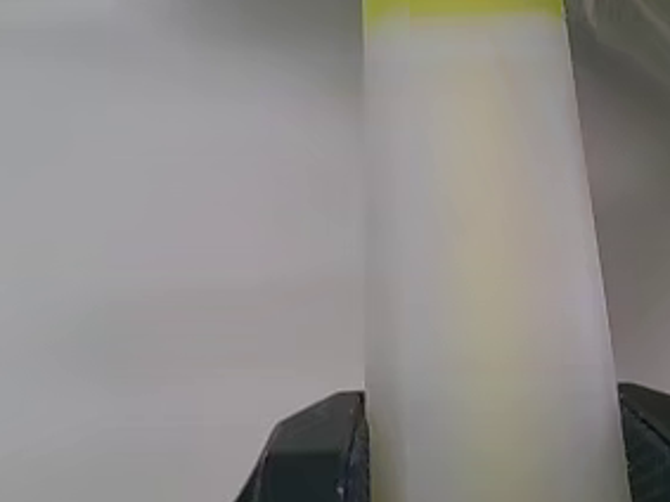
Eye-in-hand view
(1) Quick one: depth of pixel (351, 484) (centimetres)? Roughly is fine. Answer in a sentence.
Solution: The estimated depth of pixel (351, 484) from the camera is 7 centimetres.
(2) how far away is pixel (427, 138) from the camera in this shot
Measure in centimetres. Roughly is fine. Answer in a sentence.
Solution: The camera is separated from pixel (427, 138) by 10 centimetres.
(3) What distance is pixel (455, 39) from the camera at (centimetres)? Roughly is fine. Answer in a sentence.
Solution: Along the camera's viewing axis, pixel (455, 39) is 10 centimetres out.
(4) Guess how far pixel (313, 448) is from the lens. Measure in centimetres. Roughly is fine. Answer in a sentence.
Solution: Pixel (313, 448) has a depth from the camera of 8 centimetres.
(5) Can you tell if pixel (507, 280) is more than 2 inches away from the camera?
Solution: Yes.
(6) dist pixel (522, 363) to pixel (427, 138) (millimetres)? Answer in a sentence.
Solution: The vector from pixel (522, 363) to pixel (427, 138) has a length of 26 millimetres.
